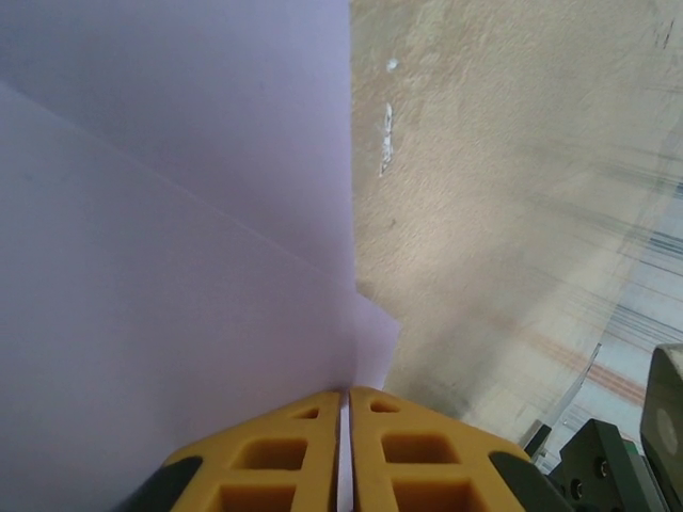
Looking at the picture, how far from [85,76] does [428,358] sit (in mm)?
116

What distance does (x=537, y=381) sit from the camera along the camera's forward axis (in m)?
0.318

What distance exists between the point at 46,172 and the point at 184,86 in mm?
16

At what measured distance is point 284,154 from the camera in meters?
0.057

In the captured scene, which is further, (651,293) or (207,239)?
(651,293)

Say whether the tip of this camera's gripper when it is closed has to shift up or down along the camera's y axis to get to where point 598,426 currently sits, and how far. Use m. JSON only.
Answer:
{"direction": "down", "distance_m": 0.026}

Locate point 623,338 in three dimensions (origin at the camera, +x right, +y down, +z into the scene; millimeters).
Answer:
(414, 123, 594)

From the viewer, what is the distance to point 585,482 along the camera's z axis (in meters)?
0.138

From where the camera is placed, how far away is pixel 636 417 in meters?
0.616

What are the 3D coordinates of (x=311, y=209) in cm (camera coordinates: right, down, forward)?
(-0.4, -0.7, 6.6)

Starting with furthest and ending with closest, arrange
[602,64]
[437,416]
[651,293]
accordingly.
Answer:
[651,293] > [602,64] > [437,416]

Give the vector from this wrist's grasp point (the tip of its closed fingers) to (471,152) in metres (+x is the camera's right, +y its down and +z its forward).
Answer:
(0.030, -0.057, 0.001)

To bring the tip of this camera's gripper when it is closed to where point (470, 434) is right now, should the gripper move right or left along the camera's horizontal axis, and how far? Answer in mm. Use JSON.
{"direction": "right", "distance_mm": 21}

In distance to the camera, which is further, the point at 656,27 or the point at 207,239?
the point at 656,27

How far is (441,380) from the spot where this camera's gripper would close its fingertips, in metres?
0.064

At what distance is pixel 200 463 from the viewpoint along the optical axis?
0.204 feet

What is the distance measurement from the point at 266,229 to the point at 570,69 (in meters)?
0.106

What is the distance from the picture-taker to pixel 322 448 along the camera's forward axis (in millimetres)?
66

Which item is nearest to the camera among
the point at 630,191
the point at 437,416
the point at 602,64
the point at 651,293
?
the point at 437,416

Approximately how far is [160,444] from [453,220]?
3.04 inches

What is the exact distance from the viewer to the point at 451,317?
128 mm

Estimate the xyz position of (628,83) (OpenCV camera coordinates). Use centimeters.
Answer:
(11.5, -6.7, 16.2)

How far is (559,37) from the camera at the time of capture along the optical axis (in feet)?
0.339

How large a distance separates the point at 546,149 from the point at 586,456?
0.105 m

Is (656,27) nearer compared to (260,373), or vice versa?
(260,373)

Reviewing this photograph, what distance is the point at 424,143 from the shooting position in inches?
3.15
